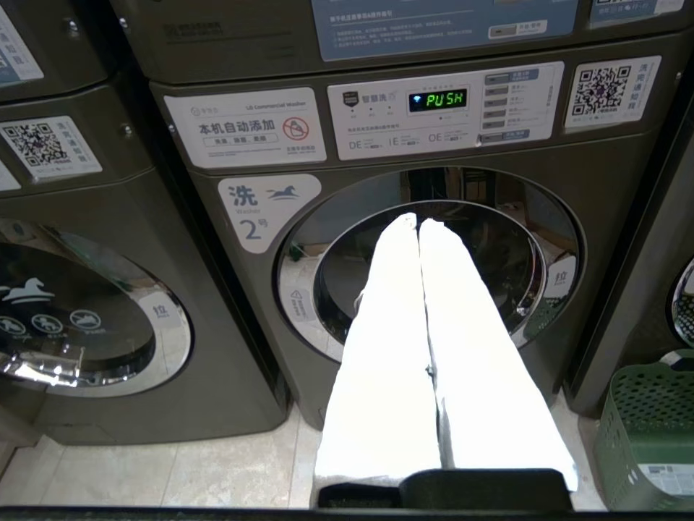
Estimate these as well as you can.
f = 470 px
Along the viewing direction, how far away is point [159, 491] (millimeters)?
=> 1260 mm.
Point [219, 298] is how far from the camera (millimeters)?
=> 935 mm.
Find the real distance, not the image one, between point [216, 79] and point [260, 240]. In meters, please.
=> 0.272 m.
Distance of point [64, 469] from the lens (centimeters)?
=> 134.5 cm.
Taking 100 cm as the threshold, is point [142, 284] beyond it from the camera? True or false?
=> False.
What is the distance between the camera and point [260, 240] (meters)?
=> 0.773 m.
